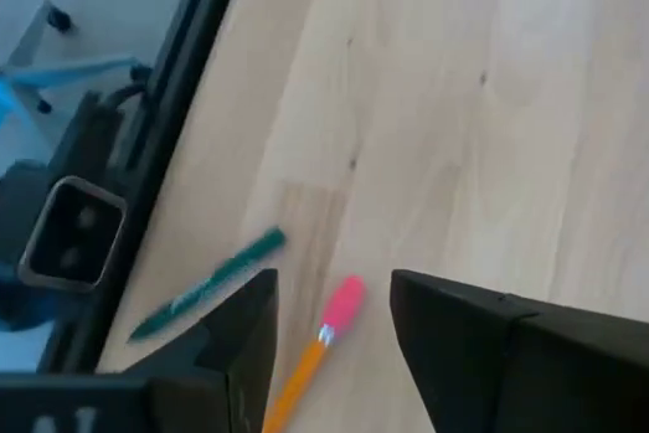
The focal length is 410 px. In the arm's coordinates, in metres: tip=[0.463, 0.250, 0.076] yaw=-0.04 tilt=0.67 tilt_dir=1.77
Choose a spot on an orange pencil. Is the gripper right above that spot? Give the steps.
Orange pencil: at (341, 310)
Spot straight below the gripper: (355, 310)
Gap right in the image ~ -0.006 m
Gap up in the image ~ 0.000 m
Image right, in the arm's axes = (cos(yaw), sin(yaw)) = (cos(-0.04), sin(-0.04)) = (0.999, -0.040)
Image up, in the arm's axes = (-sin(yaw), cos(yaw)) = (0.040, 0.999)
Move = gap right * image right + gap up * image up = -0.006 * (0.999, -0.040) + 0.000 * (0.040, 0.999) = (-0.006, 0.000) m
Target = tip + move = (0.463, 0.250) + (-0.006, 0.000) = (0.457, 0.250) m
Length of the move = sqrt((-0.006)**2 + 0.000**2) = 0.006 m
Lined up (within 0.02 m)? 0.006 < 0.02, so yes
